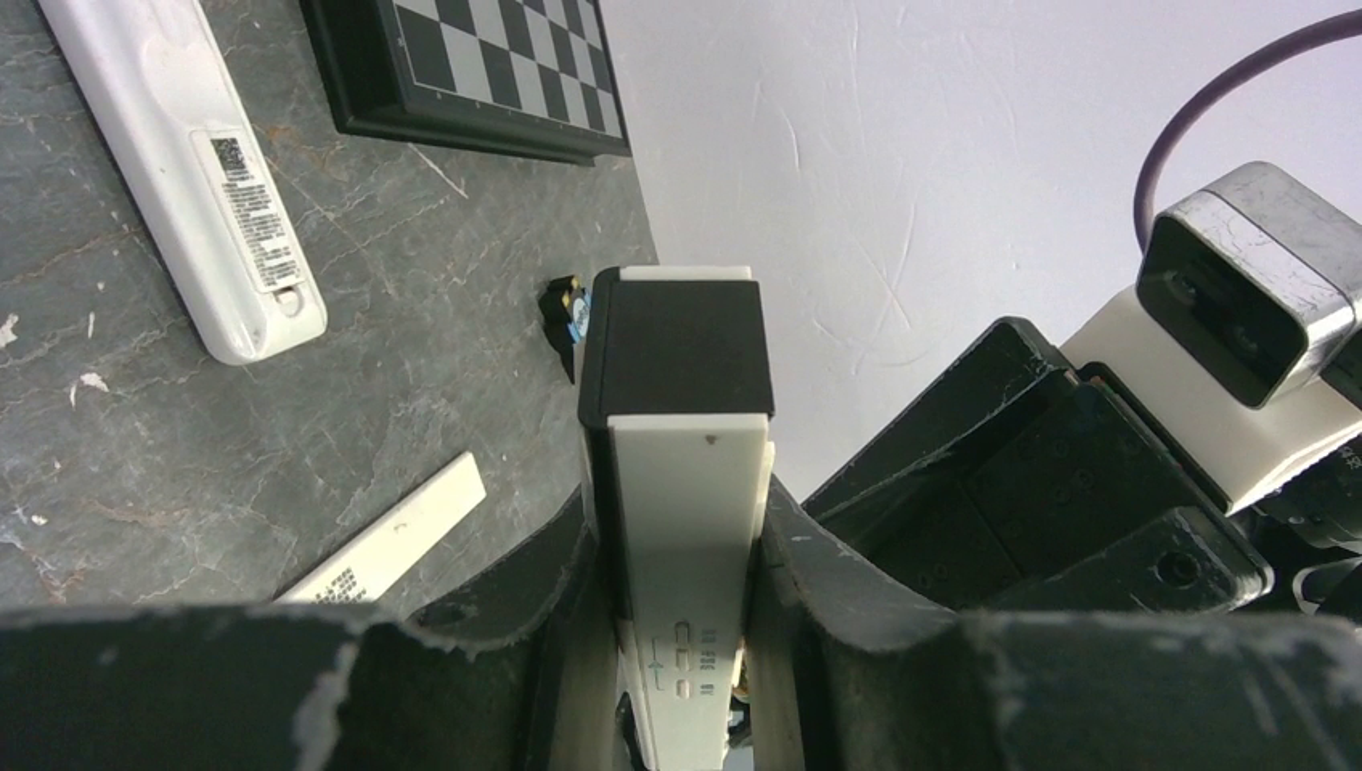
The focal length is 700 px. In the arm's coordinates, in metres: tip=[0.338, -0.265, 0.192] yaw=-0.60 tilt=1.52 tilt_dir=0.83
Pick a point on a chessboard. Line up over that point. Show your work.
Chessboard: pixel (456, 73)
Going straight down, the gripper lands at: (105, 564)
Offset right in the image ≈ 0.037 m
Offset up in the image ≈ 0.261 m
Image right, in the arm's axes = (cos(yaw), sin(yaw)) = (cos(-0.60), sin(-0.60)) = (0.825, -0.565)
Image up, in the arm's axes = (-sin(yaw), cos(yaw)) = (0.565, 0.825)
Move = offset right × image right + offset up × image up = 0.037 × (0.825, -0.565) + 0.261 × (0.565, 0.825) = (0.178, 0.194) m
Target = tip + move = (0.338, -0.265) + (0.178, 0.194) = (0.516, -0.071) m
Distance to move = √(0.178² + 0.194²) = 0.263 m
Lined up before moving (within 0.02 m)? 0.263 ≥ 0.02, so no
